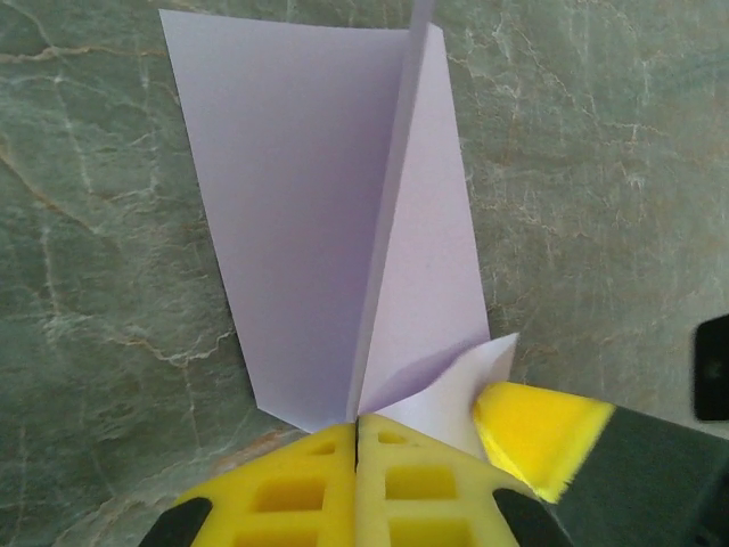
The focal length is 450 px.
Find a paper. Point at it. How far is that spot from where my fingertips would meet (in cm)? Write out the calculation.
Where the fingertips would meet: at (364, 440), depth: about 9.4 cm
Paper: at (322, 131), depth: about 11.7 cm
Ahead = object depth - fingertip depth = 11.7 - 9.4 = 2.3 cm
Right of the fingertips: about -1.1 cm
Down from the fingertips: about -7.2 cm
Straight-line distance = sqrt(ahead^2 + right^2 + down^2) = sqrt(2.3^2 + (-1.1)^2 + (-7.2)^2) = 7.6 cm
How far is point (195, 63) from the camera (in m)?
0.105
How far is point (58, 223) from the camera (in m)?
0.089
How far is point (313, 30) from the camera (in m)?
0.125
